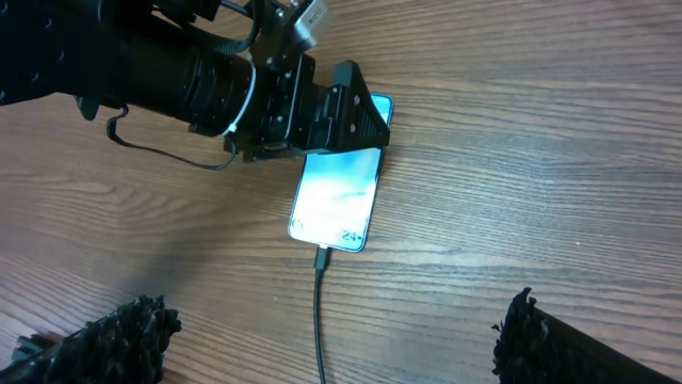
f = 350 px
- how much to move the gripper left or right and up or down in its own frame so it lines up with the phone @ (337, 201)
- To center the phone @ (337, 201) on the tool axis, the gripper moves 0.003 meters to the left and 0.082 meters down.
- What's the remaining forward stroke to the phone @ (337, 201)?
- The along-axis distance from the fingertips to the phone @ (337, 201) works out to 0.238 meters.
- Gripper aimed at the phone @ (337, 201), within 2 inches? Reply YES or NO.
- NO
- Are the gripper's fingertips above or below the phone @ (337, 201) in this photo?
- In the photo, the gripper's fingertips are below the phone @ (337, 201).
